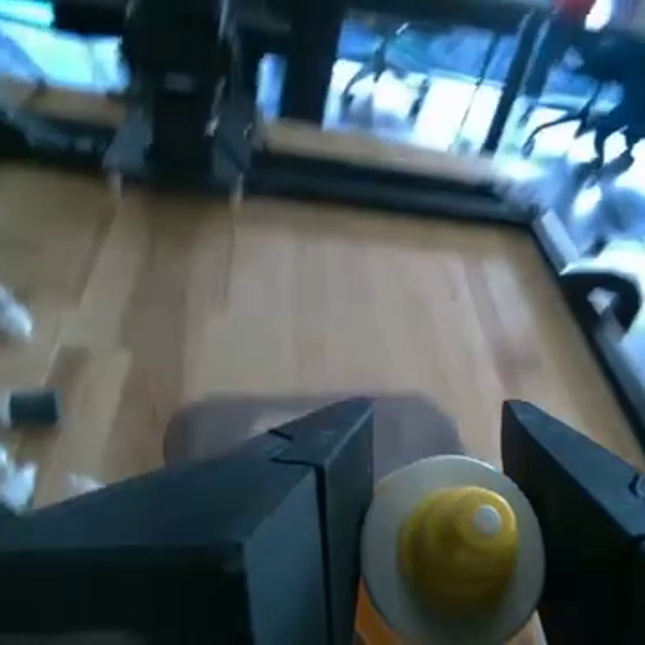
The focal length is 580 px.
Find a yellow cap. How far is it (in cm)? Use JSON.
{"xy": [459, 527], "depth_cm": 7.3}
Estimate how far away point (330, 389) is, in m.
0.402
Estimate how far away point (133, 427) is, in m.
0.344
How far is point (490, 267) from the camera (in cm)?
56.7
